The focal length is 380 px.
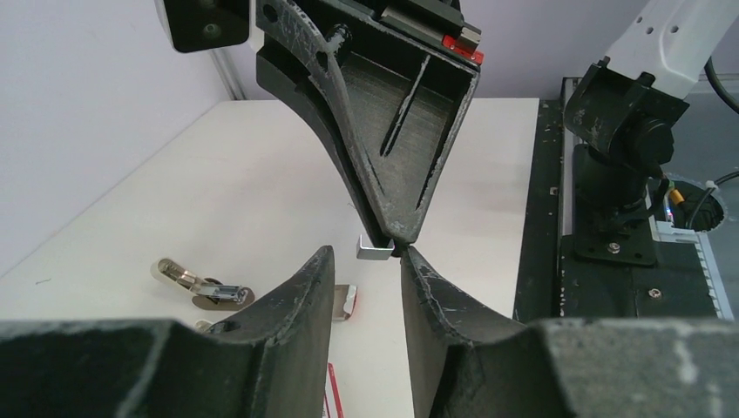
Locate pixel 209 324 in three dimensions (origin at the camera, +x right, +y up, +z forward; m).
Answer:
(-0.179, -0.123, 0.410)

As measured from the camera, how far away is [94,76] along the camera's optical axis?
0.636 m

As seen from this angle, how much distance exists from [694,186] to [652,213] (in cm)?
7.7

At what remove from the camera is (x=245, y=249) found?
0.492m

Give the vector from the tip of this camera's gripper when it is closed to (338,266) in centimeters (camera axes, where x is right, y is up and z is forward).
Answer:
(-3.8, -4.7, 29.0)

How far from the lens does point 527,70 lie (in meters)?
0.661

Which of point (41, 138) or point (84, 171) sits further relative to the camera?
point (84, 171)

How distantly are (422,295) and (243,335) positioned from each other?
0.044 metres

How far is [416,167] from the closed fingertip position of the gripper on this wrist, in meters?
0.041

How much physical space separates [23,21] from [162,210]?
32.7 centimetres

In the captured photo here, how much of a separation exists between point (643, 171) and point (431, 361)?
1.253ft

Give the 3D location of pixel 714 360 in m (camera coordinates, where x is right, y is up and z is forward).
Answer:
(0.029, -0.013, 0.032)

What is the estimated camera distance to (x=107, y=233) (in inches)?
22.76

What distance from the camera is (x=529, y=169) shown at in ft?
1.637

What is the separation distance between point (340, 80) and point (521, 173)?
1.319ft

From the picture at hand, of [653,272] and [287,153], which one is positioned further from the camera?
[287,153]

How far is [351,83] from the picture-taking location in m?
0.161

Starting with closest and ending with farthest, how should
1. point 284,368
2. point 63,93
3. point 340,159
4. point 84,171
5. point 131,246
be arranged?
point 284,368, point 340,159, point 131,246, point 63,93, point 84,171

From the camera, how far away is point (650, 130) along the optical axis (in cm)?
32.0

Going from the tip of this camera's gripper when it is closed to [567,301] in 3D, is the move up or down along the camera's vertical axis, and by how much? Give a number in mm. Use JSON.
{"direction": "down", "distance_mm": 66}

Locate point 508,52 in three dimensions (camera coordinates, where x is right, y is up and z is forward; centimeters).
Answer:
(23.7, 27.9, 65.2)

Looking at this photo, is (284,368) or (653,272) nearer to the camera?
(284,368)

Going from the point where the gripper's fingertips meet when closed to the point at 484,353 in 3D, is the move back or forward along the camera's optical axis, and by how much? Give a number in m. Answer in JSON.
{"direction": "back", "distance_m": 0.106}

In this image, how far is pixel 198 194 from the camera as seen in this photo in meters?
0.612

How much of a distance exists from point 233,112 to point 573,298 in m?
0.755

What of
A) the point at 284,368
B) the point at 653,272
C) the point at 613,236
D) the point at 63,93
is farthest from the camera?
the point at 63,93

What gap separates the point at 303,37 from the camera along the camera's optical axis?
156 mm
